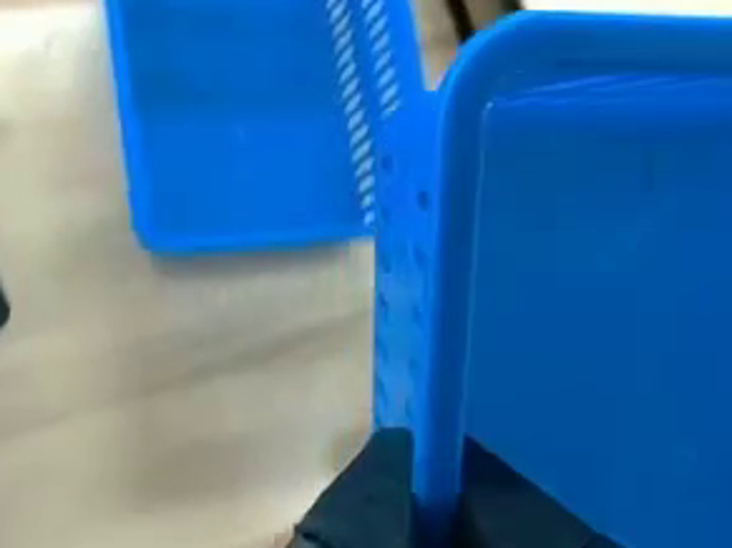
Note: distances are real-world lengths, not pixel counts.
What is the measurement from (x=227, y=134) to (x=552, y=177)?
21.5 cm

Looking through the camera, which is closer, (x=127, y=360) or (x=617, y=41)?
(x=617, y=41)

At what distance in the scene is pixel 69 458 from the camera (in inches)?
11.47

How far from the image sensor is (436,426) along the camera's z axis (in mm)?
81

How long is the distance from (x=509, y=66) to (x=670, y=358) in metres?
0.108

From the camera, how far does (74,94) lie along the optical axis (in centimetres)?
32.3

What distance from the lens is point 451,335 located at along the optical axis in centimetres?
7.9

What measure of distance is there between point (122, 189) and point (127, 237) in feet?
0.063

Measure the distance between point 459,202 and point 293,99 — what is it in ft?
0.955

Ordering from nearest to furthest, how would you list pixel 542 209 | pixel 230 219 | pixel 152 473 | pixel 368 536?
pixel 368 536
pixel 542 209
pixel 152 473
pixel 230 219

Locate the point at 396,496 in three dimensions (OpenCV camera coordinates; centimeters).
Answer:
(0.3, 2.3, 8.1)

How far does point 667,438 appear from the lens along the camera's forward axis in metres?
0.166

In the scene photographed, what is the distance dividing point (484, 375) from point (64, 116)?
231 millimetres

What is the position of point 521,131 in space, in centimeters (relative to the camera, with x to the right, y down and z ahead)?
(2.7, -2.5, 14.6)

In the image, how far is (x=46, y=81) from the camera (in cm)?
32.0

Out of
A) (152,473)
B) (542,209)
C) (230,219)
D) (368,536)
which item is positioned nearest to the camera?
(368,536)

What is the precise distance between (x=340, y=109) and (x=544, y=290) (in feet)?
0.741

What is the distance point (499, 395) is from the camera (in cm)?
15.6

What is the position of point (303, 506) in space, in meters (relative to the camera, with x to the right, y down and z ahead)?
(-0.025, 0.093, 0.319)

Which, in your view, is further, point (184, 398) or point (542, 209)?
point (184, 398)

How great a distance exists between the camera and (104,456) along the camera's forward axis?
0.296 metres

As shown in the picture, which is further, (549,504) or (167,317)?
(167,317)

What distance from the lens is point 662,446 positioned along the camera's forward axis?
16.6cm
